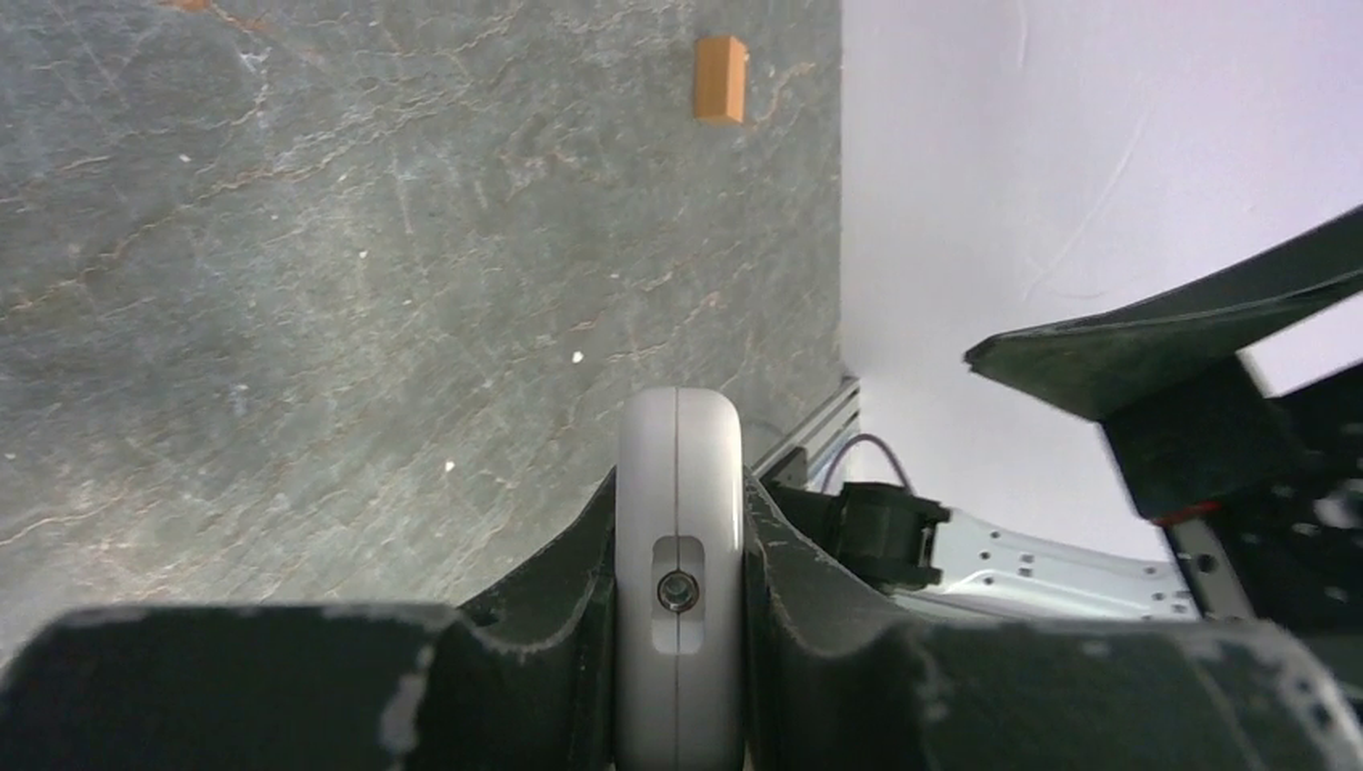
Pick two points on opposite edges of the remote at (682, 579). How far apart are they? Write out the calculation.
Actual span ≈ 1.5 cm
Opposite edges: (616, 579), (741, 579)
Apparent span = 741 - 616 = 125 px
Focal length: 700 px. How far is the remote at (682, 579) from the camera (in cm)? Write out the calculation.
Depth = focal length × actual span / apparent span = 700 × 1.5 / 125 = 8.4 cm
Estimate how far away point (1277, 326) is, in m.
0.20
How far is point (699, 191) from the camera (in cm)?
47.4
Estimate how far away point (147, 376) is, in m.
0.20
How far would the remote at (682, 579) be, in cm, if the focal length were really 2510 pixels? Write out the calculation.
Depth = focal length × actual span / apparent span = 2510 × 1.5 / 125 = 30.1 cm
